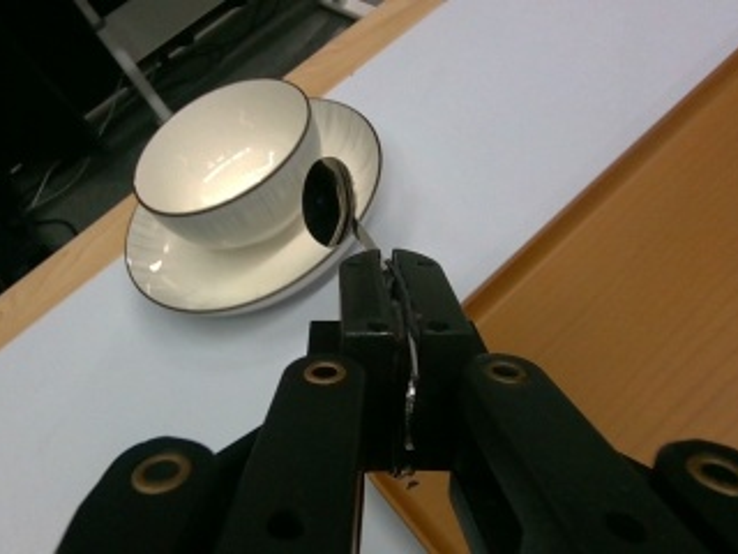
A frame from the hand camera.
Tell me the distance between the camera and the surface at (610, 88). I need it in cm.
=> 32.1
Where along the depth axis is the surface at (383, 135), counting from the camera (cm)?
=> 36.0
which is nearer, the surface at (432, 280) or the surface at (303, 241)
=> surface at (432, 280)
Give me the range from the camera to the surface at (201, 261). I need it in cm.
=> 32.5
